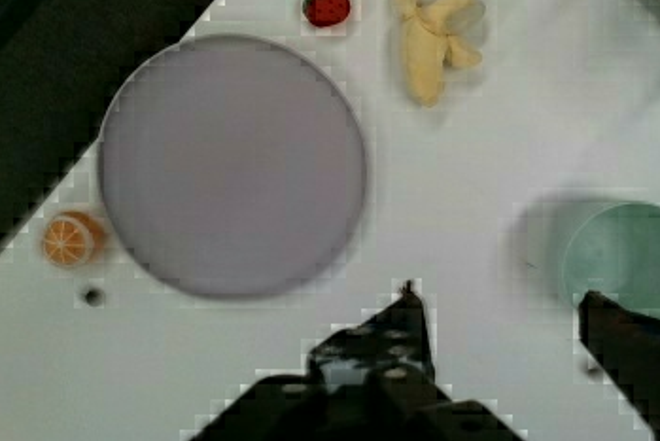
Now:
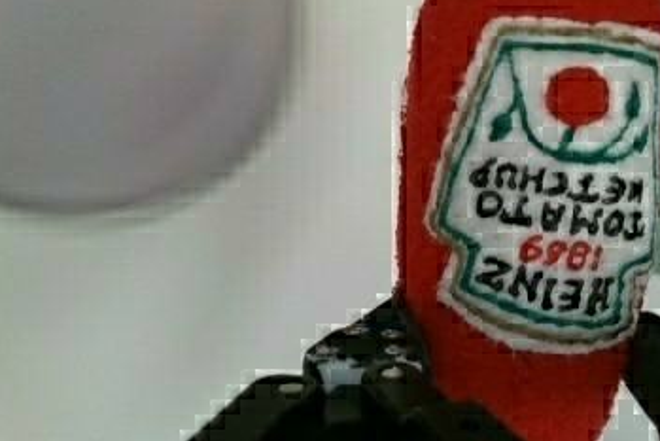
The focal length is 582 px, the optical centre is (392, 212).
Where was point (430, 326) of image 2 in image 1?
moved
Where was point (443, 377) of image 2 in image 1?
moved
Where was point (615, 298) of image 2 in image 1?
moved
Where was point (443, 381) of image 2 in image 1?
moved
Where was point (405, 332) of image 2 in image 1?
on the gripper
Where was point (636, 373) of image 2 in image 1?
on the gripper
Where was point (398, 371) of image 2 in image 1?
on the gripper
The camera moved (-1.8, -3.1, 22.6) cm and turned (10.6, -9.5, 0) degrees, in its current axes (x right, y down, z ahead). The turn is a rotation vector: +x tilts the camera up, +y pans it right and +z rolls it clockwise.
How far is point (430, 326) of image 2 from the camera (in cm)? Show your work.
In image 1: it moved, so can't triangulate
Estimated depth: about 13.4 cm
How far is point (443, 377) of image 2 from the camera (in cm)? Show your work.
In image 1: it moved, so can't triangulate
Estimated depth: about 13.5 cm
